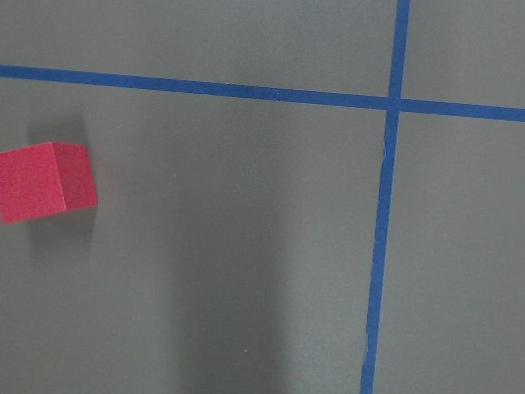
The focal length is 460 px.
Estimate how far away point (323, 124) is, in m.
0.366
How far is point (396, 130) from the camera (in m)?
0.363
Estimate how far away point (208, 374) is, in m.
0.370
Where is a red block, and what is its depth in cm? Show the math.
Position in the image: (43, 179)
Edge pixels: (36, 144), (50, 214)
Apparent size = √((50 - 36)² + (214 - 144)²) = 71 px
Real size ≈ 5.1 cm
Depth = focal length × real size / apparent size = 460 × 5.1 / 71 = 33.0 cm
